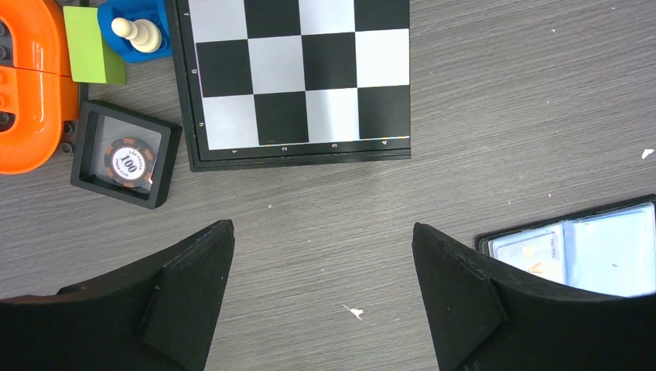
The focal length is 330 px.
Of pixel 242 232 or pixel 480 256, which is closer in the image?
pixel 480 256

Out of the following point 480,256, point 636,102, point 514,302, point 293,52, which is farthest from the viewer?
point 636,102

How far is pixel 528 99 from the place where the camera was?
0.265 metres

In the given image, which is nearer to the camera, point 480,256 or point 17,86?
point 480,256

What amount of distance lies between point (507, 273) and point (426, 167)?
20.0cm

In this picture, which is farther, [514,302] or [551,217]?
[551,217]

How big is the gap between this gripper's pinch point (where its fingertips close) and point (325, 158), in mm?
98

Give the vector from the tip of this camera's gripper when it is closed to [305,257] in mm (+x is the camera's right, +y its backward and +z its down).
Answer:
(-17, -149, 45)

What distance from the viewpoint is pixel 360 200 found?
0.285 metres

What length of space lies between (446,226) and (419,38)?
0.514ft

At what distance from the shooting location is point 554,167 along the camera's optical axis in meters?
0.277

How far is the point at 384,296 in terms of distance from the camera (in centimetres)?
30.7

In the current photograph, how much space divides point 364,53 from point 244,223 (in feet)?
0.559

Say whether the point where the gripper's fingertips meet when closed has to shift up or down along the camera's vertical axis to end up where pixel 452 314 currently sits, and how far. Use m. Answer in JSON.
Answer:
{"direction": "down", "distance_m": 0.021}

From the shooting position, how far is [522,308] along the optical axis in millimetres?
66

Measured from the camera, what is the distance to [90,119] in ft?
0.847

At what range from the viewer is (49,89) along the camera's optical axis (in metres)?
0.241

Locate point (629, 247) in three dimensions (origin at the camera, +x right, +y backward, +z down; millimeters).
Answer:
(259, -284, 53)

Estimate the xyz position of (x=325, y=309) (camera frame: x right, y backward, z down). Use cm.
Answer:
(-0.3, -31.1, 11.5)

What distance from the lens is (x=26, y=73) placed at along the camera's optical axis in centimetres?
23.8

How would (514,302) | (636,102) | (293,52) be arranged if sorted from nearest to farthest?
(514,302)
(293,52)
(636,102)

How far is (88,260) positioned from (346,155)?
10.09 inches

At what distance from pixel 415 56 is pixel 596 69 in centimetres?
14.3

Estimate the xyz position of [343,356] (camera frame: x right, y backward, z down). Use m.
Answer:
(0.015, -0.323, 0.166)

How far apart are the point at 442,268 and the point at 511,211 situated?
214mm

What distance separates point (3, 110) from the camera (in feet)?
0.806

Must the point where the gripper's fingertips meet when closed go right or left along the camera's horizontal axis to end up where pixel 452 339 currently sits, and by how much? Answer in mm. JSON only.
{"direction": "right", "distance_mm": 42}
